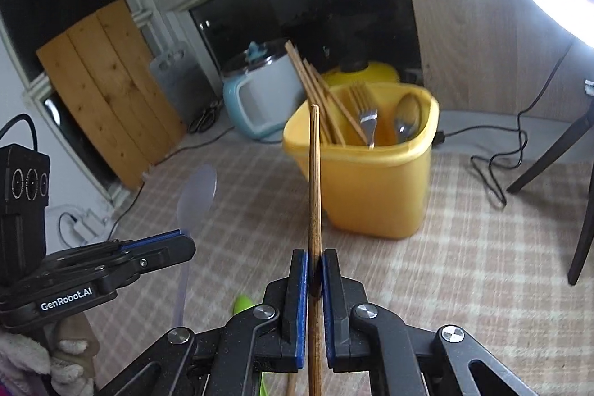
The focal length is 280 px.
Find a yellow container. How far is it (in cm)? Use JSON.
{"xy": [373, 190], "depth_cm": 24.7}
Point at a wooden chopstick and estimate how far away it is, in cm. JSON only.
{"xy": [315, 207], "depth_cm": 13.5}
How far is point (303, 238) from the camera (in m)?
0.349
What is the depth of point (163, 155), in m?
0.657
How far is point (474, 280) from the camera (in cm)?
24.0
